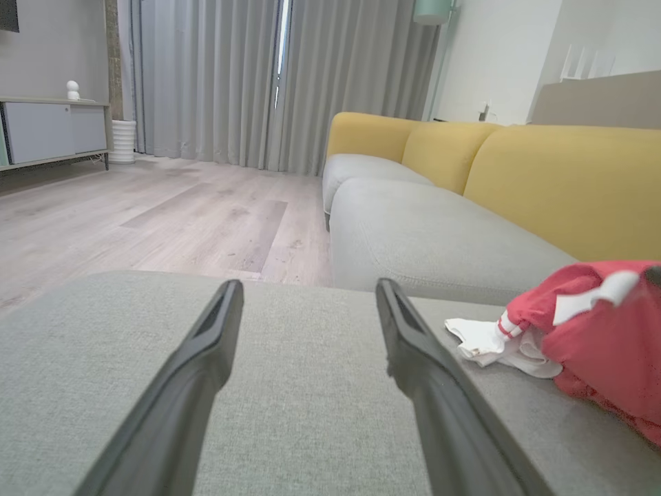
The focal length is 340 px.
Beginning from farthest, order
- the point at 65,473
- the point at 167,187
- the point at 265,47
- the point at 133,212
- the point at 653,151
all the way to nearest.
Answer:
the point at 265,47 > the point at 167,187 > the point at 133,212 > the point at 653,151 > the point at 65,473

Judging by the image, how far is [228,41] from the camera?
3.224 meters

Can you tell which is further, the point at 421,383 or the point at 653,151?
the point at 653,151

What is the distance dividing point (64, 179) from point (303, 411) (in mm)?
2652

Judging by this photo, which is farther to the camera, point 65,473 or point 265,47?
point 265,47

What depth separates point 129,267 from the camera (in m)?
1.152

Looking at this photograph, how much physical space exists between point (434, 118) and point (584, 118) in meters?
1.877

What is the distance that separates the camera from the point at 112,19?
2556 millimetres

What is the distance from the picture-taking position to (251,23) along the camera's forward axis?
3.181 metres

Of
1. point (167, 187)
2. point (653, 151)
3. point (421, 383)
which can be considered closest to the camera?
point (421, 383)

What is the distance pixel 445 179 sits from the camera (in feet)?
6.005

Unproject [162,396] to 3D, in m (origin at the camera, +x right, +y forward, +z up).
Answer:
(-0.033, 0.062, -0.029)

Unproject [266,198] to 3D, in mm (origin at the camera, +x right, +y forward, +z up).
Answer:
(-466, 2424, 361)

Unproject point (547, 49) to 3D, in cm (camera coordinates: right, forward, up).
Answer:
(102.6, 165.2, 94.1)

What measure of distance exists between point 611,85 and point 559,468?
1577 mm

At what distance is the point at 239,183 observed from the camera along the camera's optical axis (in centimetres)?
276.4

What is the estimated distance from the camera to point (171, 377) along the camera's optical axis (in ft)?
0.219

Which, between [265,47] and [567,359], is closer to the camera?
[567,359]

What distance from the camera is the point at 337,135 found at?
9.150 feet

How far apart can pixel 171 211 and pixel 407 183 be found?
1246mm

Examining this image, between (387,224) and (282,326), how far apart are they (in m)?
0.567

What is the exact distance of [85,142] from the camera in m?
2.194

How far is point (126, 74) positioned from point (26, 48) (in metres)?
1.260
